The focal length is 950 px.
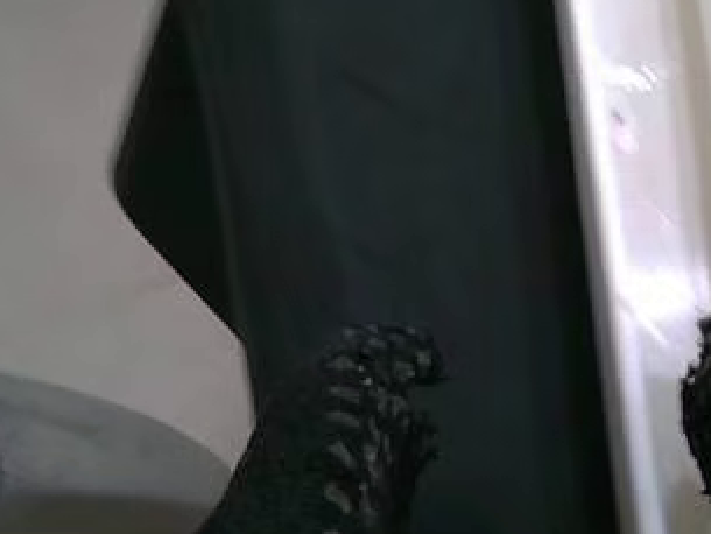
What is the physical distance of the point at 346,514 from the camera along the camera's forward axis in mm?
70

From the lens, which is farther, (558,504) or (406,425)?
(558,504)

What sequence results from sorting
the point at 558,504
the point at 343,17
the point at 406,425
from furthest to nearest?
the point at 343,17, the point at 558,504, the point at 406,425

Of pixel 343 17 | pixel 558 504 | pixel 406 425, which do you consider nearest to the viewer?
pixel 406 425

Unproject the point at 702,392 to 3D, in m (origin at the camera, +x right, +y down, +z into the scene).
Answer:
(0.033, 0.012, 0.087)

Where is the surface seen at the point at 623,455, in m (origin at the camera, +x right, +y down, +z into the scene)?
(0.036, 0.026, 0.123)

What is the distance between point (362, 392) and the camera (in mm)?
83

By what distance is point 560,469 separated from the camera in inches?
5.29

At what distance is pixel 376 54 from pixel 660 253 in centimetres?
6.9

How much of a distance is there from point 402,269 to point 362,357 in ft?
0.236

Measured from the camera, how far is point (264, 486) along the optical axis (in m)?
0.071

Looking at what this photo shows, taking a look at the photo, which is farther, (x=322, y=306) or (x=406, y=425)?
(x=322, y=306)

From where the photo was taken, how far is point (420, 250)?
161 mm

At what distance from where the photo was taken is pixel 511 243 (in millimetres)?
157

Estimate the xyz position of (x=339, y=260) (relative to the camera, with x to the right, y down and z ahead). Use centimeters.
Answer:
(-0.3, -0.1, 16.3)

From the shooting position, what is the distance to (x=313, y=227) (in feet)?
0.547

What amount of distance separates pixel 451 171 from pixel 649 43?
4.3cm

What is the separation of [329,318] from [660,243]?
0.055 m

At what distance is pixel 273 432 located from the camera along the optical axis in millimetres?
77

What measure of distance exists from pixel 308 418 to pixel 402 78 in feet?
0.360

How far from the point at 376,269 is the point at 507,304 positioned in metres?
0.023

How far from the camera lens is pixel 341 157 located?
0.563 ft
